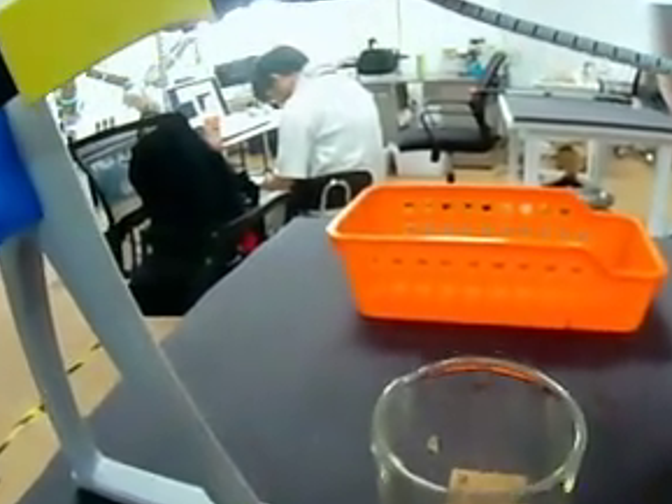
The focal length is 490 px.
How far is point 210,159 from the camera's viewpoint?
1.144 meters

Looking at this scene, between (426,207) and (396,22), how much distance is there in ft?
15.822

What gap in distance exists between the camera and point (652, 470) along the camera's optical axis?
0.791ft

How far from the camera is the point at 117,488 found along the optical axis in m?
0.287

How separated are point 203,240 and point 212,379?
2.777 ft

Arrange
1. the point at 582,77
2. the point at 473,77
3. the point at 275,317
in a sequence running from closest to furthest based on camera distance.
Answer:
1. the point at 275,317
2. the point at 582,77
3. the point at 473,77

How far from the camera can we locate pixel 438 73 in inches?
154.22

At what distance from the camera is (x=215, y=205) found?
1194mm

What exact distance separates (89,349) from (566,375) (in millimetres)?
2184

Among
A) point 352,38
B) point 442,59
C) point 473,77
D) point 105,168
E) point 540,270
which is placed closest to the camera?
point 540,270

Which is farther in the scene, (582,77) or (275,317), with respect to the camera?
(582,77)

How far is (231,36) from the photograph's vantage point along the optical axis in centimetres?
531.4

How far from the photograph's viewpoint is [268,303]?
0.524m

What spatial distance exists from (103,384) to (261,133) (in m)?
1.192

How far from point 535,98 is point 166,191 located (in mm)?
1650

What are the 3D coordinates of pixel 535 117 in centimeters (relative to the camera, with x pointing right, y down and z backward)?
(66.0, -48.8, -156.5)

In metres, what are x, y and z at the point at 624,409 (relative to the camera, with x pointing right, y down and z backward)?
(0.204, 0.110, -0.296)

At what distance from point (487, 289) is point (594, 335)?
0.105 metres

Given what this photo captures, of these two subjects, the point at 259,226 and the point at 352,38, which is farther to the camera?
the point at 352,38

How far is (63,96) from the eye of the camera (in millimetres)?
2291

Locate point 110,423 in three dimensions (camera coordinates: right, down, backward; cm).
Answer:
(-20.1, 13.5, -37.7)

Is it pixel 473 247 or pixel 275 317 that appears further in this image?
pixel 275 317

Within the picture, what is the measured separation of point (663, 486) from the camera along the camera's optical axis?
22.8 centimetres
